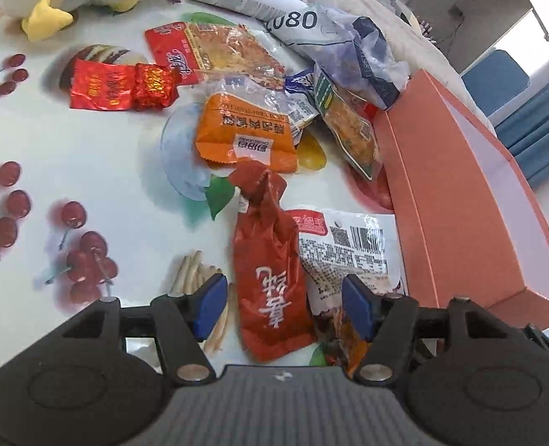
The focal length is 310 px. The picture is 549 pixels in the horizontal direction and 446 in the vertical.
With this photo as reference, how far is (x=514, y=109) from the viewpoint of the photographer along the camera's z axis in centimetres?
176.8

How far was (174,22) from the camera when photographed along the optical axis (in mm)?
290

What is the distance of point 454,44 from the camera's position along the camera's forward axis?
1580mm

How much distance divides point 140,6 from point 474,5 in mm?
2225

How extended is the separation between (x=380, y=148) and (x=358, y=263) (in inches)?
9.04

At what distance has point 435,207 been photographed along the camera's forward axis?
288 mm

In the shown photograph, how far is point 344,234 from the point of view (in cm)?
24.8

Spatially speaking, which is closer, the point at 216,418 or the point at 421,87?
the point at 216,418

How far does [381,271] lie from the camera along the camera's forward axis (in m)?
0.25

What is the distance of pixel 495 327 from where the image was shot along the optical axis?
68 mm

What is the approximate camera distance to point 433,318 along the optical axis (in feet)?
0.29

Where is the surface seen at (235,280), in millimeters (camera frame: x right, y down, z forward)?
(-26, 38, 203)

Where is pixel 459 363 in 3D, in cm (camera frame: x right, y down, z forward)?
(4.2, 3.3, 5.6)

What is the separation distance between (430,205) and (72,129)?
1.104 feet

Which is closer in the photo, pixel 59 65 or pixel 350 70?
pixel 59 65

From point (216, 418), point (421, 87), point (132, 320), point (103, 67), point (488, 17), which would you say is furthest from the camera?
point (488, 17)

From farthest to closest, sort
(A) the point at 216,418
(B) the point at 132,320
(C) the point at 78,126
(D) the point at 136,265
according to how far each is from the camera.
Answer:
(C) the point at 78,126, (D) the point at 136,265, (B) the point at 132,320, (A) the point at 216,418

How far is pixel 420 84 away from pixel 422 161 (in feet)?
0.42

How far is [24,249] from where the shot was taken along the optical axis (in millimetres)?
134

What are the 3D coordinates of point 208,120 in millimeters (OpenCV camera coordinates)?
(-55, -85, 243)

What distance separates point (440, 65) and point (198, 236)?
935 millimetres

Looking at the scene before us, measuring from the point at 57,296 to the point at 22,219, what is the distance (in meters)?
0.05

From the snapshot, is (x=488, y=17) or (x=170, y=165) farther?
(x=488, y=17)
